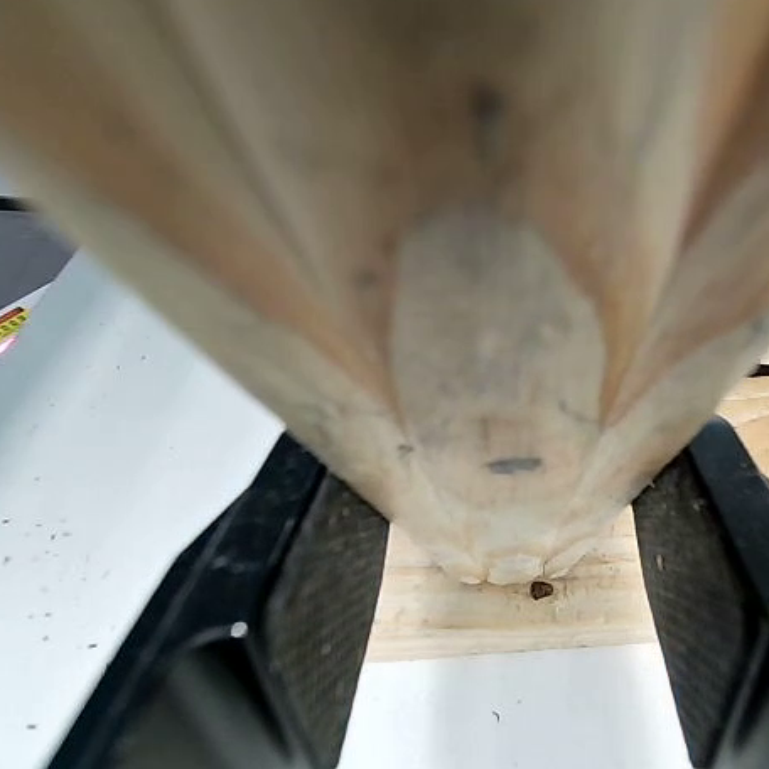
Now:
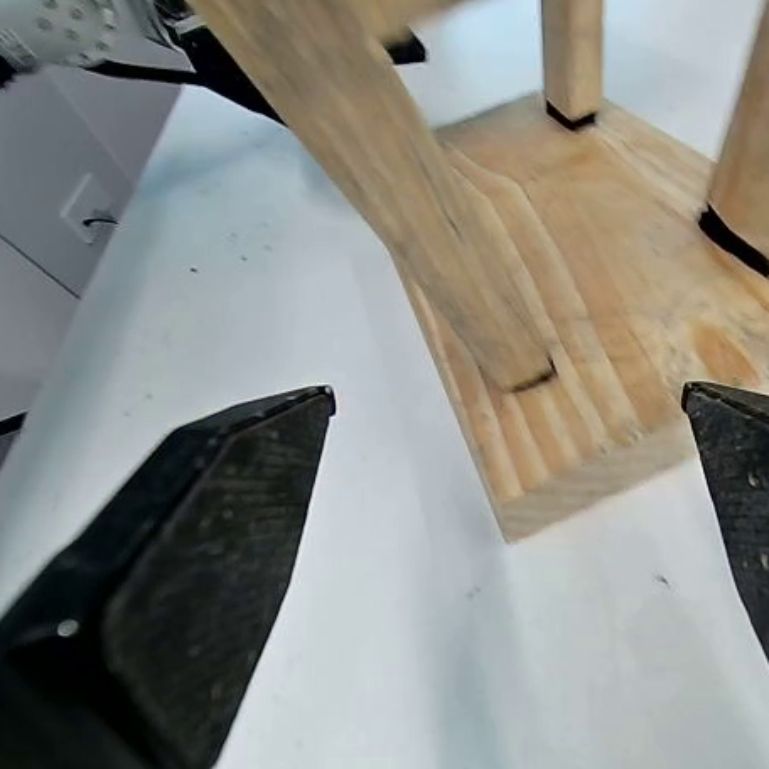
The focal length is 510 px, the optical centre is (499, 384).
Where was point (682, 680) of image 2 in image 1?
out of view
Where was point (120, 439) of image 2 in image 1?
[100, 389]
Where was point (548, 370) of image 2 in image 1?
moved
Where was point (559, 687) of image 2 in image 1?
out of view
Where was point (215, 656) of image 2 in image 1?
on the gripper
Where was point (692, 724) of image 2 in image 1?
out of view
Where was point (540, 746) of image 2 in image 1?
out of view
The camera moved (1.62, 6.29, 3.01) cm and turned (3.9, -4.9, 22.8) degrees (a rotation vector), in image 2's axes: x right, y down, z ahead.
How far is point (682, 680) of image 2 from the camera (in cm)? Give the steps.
Match in image 1: out of view, so can't triangulate
Estimated depth ≈ 11.9 cm
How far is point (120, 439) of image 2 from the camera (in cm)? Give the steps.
Match in image 1: (100, 389)
Lens distortion: small
With the camera's turn undone = (100, 389) rotated by (-3.9, 4.9, -22.8) degrees = (198, 561)
Shift in y = 561 - 439 = 122 px
Pixels from centre = 561 - 384 = 177 px
Depth = (focal length * move down - pixels from centre * move ahead) / shift = (510 * 6.29 - 177 * 3.01) / 122 = (3207.9 - 532.77) / 122 = 2675.13 / 122 = 21.9 cm
